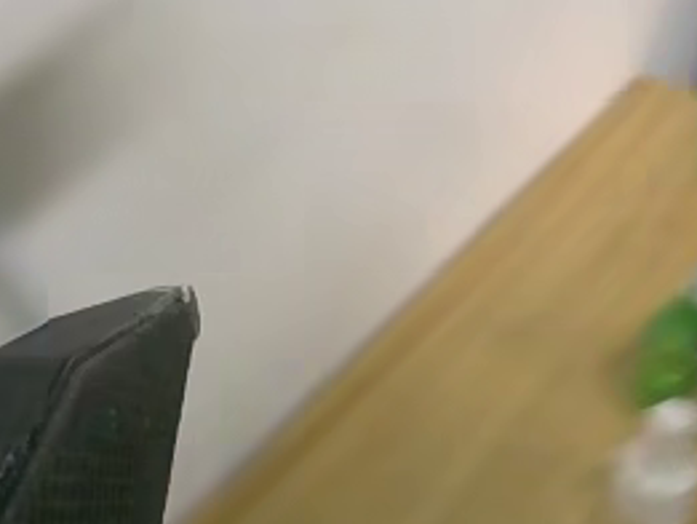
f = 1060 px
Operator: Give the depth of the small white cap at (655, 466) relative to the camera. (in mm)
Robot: The camera is 362 millimeters from the small white cap at (655, 466).
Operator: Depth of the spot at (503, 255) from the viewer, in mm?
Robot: It's roughly 484 millimeters from the lens.
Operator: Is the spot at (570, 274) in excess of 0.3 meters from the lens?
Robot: Yes
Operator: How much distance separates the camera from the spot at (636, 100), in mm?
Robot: Somewhere near 626 millimeters.
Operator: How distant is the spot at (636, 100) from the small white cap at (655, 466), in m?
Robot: The distance is about 0.322 meters.
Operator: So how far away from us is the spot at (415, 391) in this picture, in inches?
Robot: Around 16.1 inches.
